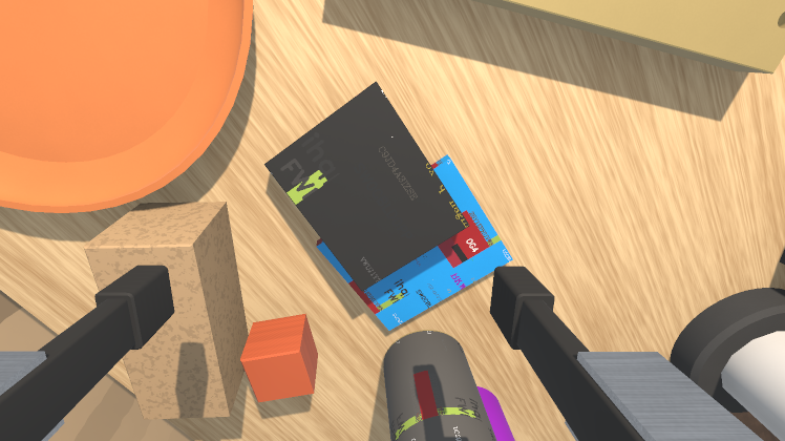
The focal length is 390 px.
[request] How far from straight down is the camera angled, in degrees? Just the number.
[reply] 25
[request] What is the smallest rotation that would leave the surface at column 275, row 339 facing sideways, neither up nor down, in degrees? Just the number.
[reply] 0
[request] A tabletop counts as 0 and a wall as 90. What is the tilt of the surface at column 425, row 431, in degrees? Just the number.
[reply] 90
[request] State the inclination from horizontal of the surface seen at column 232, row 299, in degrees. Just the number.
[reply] 90
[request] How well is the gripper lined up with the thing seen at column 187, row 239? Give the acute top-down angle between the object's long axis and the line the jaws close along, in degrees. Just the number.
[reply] 90
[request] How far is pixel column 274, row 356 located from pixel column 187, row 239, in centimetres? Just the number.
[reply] 8
